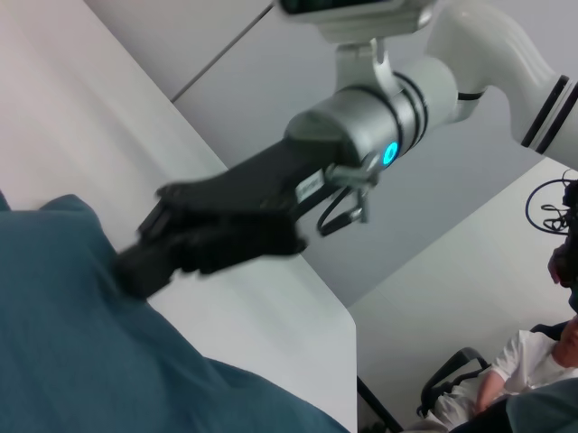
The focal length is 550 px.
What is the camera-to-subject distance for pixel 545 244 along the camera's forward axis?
2.722 metres

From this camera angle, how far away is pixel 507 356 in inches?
91.38

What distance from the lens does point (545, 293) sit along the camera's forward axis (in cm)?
277.3

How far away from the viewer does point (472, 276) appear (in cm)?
280.0

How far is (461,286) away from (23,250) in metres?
2.773

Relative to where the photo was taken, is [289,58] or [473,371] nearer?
[289,58]

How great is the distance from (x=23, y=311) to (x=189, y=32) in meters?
0.583

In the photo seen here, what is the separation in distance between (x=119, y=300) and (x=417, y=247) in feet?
1.739

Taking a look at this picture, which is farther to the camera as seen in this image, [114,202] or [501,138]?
[501,138]

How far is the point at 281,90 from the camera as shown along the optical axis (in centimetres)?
74.5

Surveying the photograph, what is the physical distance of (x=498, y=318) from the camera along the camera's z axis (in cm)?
283.0

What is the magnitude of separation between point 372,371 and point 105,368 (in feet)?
9.413

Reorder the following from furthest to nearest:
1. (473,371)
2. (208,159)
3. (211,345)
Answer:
(473,371)
(208,159)
(211,345)

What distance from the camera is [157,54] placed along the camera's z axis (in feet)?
2.489

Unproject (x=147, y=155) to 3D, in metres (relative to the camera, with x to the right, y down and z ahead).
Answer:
(-0.129, -0.062, 0.525)

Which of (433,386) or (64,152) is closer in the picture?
(64,152)

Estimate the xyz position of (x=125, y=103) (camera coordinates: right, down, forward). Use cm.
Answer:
(-16.5, -12.3, 58.0)

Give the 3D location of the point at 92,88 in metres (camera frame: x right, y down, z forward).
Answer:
(-0.182, -0.126, 0.528)

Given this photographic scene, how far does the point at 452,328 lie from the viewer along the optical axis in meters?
2.873

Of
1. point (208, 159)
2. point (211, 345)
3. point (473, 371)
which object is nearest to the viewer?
point (211, 345)

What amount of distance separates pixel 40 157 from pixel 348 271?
0.496m

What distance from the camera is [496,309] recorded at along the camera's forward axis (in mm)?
2822

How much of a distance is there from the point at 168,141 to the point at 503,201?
2417 millimetres
